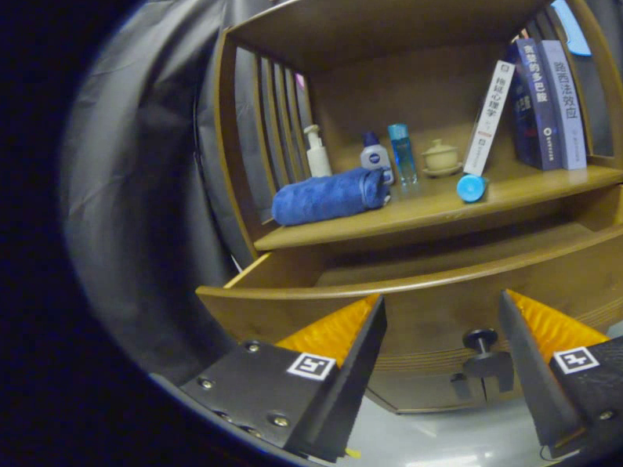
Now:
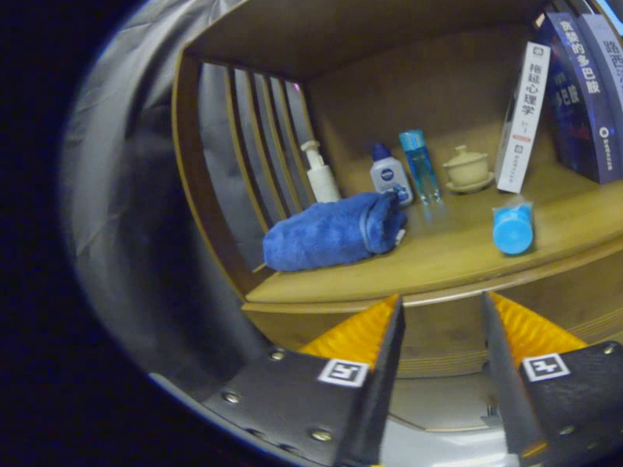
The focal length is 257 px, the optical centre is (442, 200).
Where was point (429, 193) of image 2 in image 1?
[408, 176]
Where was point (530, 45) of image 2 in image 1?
[500, 63]
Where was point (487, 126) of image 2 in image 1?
[460, 125]
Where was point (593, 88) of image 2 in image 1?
[542, 98]
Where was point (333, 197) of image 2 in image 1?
[327, 173]
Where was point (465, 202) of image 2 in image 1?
[436, 183]
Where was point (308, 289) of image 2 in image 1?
[314, 232]
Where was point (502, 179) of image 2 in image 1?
[467, 165]
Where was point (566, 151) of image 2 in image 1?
[521, 148]
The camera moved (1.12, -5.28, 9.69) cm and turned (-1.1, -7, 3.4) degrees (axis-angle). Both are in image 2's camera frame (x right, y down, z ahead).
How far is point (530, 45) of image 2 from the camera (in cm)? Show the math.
Same point in image 1: (500, 63)
Lens distortion: too large to triangulate
Depth by eye ≈ 28.6 cm
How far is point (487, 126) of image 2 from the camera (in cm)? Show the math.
Same point in image 1: (460, 125)
Lens distortion: too large to triangulate
Depth by eye ≈ 49.2 cm
